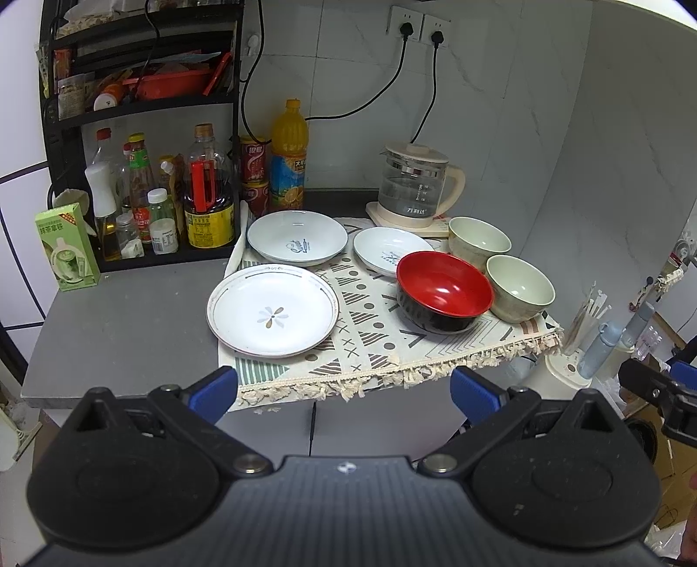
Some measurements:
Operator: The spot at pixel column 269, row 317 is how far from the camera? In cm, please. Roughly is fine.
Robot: That's 48cm.
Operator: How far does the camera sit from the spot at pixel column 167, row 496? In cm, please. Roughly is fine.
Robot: Looks like 4cm.
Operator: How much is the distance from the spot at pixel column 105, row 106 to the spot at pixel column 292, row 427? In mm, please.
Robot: Around 651mm.
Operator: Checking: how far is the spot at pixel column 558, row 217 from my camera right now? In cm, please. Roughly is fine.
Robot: About 103cm.
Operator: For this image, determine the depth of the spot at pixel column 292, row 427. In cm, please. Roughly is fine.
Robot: Close to 53cm.
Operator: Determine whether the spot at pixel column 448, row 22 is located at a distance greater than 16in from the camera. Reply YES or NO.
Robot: YES.
